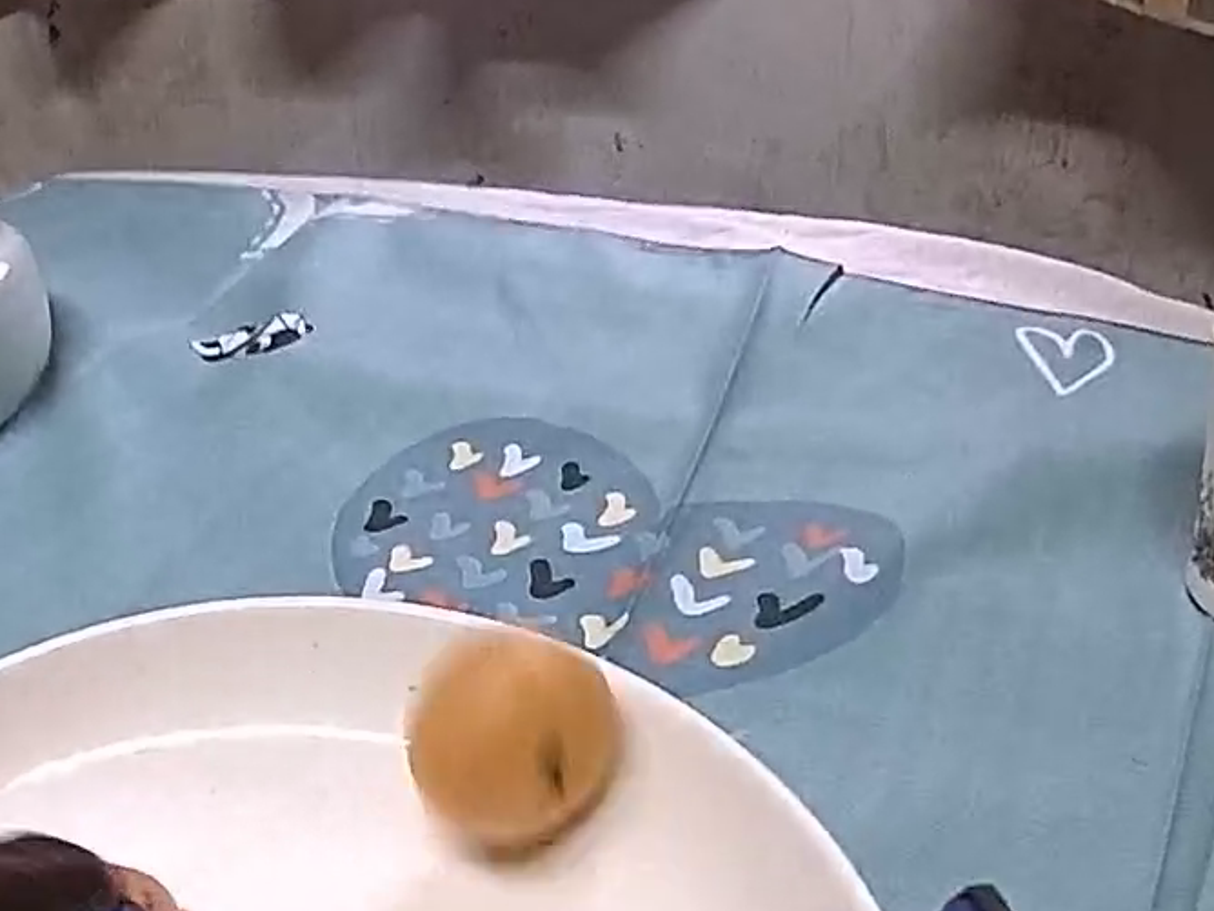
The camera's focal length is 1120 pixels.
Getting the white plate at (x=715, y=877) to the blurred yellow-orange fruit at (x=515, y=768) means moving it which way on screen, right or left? Left.
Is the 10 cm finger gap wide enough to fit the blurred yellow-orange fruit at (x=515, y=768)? Yes.
